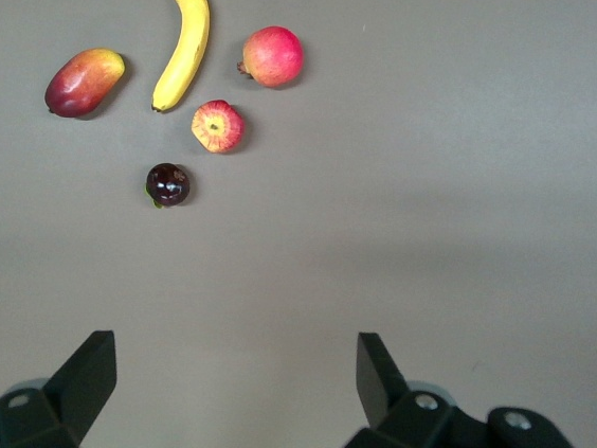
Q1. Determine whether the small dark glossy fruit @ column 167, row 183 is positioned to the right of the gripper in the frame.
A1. Nope

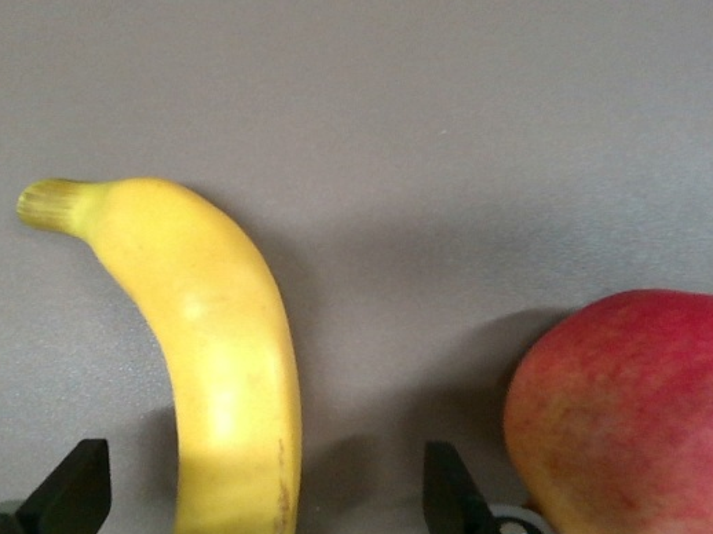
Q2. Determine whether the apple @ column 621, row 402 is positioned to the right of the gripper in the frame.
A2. Yep

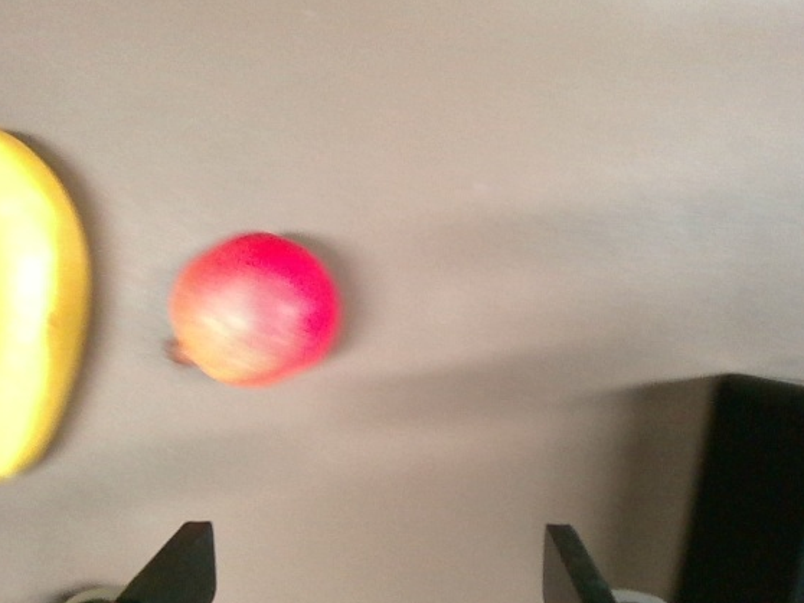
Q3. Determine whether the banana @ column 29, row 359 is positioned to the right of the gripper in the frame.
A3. Nope

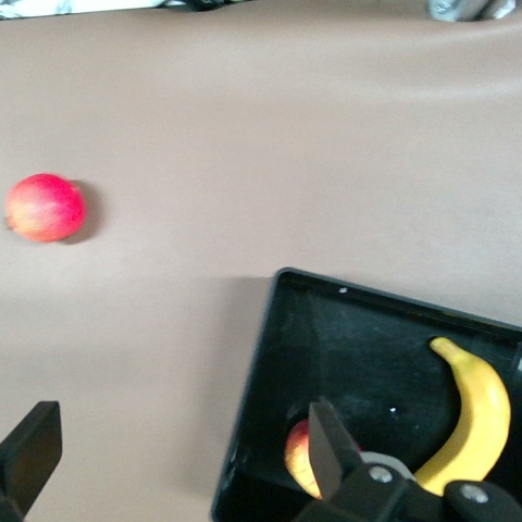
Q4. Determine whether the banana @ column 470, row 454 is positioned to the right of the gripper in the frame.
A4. Yep

